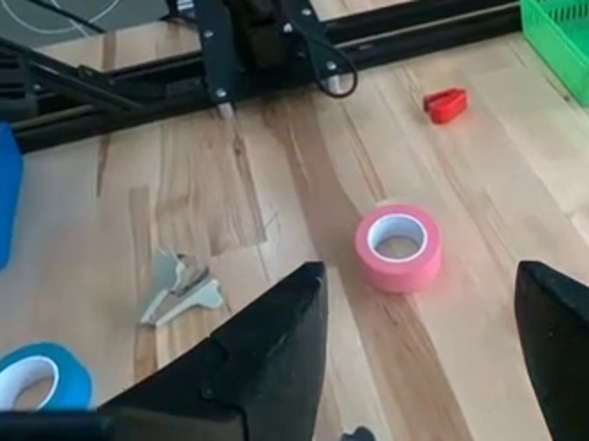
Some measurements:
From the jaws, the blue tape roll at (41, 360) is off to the left as seen in the photo.
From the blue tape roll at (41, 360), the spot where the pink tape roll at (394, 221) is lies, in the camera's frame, 0.227 metres to the right, 0.086 metres up and 0.061 metres forward.
